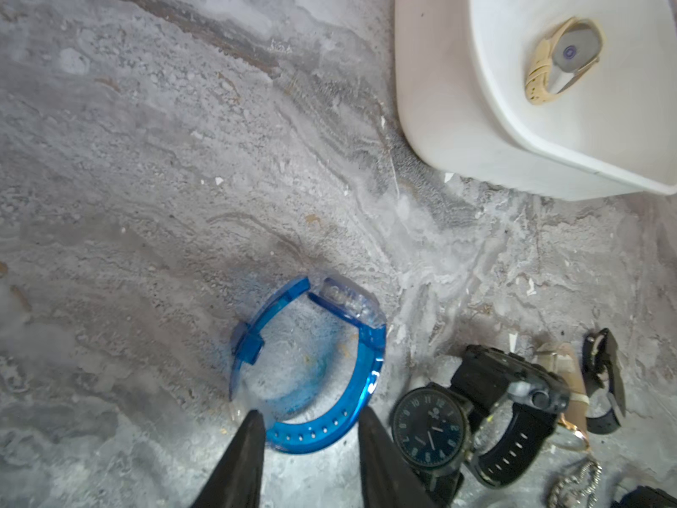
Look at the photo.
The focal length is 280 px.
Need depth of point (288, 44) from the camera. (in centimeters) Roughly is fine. 16 centimeters
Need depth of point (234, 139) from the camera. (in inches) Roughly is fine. 5 inches
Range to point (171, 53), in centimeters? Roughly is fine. 13 centimeters
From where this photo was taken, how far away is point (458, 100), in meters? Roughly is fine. 0.14 meters
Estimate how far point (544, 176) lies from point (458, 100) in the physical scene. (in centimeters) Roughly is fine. 9 centimeters
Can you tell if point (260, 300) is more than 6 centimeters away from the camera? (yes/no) yes
